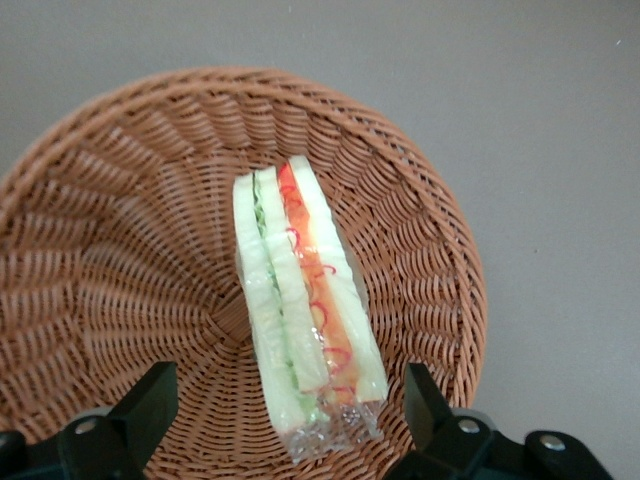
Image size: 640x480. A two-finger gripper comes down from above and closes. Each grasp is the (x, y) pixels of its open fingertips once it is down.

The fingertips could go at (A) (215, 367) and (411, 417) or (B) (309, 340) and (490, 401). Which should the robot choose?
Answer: A

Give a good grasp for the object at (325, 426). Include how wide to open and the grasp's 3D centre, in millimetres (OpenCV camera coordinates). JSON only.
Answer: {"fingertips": [[237, 341], [388, 322]], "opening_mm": 66, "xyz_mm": [-4, 38, 169]}

